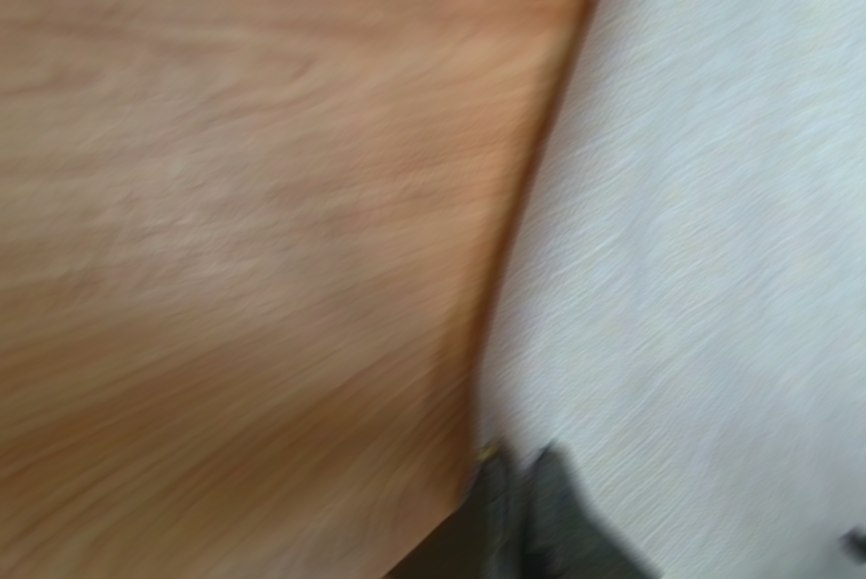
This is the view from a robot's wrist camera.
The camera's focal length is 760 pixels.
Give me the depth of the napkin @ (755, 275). About 19.9 centimeters
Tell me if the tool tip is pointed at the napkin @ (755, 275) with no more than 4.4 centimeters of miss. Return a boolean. False
